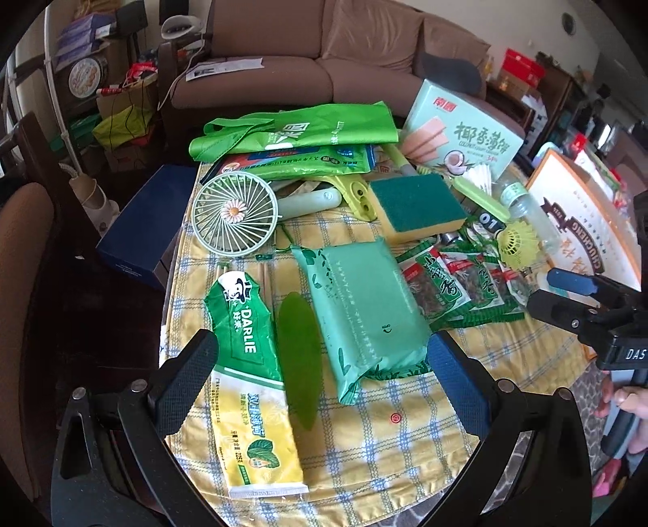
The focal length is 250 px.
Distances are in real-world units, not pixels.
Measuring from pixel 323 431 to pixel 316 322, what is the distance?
9.0 centimetres

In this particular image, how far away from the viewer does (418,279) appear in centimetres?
23.4

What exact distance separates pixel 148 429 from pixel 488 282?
306 mm

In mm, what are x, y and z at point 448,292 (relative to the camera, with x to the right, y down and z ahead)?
(122, 29, 220)

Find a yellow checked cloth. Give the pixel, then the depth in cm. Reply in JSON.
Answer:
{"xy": [389, 442], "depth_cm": 15.2}

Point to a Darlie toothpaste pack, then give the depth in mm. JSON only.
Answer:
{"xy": [251, 373], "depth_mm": 156}

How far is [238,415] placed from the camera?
0.450 feet

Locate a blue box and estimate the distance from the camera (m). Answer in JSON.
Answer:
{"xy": [150, 227], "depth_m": 0.586}

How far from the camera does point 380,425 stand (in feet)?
0.52

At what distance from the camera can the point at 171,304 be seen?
0.635 feet

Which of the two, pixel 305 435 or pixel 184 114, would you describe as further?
pixel 184 114

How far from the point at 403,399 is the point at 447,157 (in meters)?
0.37

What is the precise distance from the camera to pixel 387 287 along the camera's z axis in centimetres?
19.2

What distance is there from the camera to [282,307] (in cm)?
20.5

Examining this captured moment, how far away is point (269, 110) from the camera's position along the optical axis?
0.79 meters

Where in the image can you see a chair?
[20, 260]

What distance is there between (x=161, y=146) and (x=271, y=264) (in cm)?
105.3

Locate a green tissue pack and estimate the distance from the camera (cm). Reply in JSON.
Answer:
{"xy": [361, 312], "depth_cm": 18.0}

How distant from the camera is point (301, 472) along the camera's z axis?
12.5 centimetres

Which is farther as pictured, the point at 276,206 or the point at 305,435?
the point at 276,206

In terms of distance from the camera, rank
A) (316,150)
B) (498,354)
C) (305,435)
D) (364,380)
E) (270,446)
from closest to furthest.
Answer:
(270,446) < (305,435) < (364,380) < (498,354) < (316,150)

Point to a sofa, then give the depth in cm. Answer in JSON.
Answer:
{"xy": [324, 53], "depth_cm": 96.9}

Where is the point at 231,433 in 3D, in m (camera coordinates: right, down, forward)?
(-0.062, 0.115, 0.132)
